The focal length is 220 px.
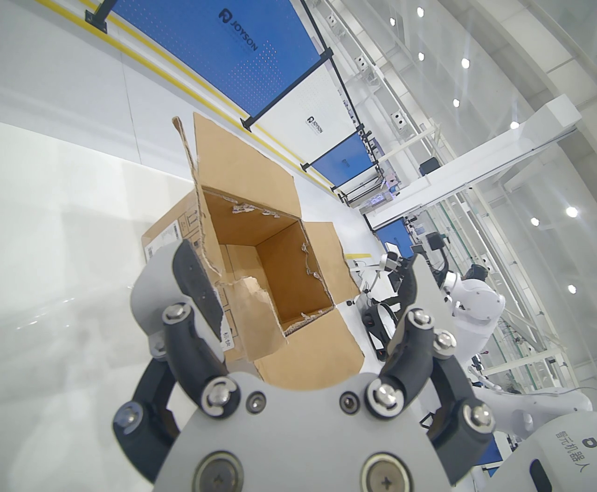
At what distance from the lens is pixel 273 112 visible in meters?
2.523

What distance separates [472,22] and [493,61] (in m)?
1.214

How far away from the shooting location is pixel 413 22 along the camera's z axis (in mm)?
5958

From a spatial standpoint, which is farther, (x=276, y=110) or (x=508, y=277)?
(x=508, y=277)

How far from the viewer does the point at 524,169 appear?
20.087ft

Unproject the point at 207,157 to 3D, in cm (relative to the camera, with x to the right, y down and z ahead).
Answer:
(-14.4, -13.5, 33.0)

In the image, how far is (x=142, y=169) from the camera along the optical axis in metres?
0.426

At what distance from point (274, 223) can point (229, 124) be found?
2199mm

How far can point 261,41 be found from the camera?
1.779 m

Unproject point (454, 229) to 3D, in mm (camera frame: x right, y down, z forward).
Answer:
(4903, -543, 7151)

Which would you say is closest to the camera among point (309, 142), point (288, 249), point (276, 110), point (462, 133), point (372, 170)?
point (288, 249)

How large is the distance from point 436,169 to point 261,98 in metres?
5.485

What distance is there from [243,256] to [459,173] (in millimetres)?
6953

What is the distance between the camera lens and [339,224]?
4.345 metres

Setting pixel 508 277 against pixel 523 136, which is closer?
pixel 523 136

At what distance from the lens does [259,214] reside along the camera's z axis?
0.454 m

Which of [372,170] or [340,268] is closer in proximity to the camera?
[340,268]

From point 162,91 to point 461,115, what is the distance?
7854mm

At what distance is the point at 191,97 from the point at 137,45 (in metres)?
0.486

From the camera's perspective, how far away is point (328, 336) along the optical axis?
1.404 ft

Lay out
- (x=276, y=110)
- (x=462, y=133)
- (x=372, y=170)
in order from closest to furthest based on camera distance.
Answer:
(x=276, y=110) < (x=372, y=170) < (x=462, y=133)

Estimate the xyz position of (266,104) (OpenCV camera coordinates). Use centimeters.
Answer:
(-41.0, -155.9, 238.9)

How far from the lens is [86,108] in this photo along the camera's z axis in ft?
3.397
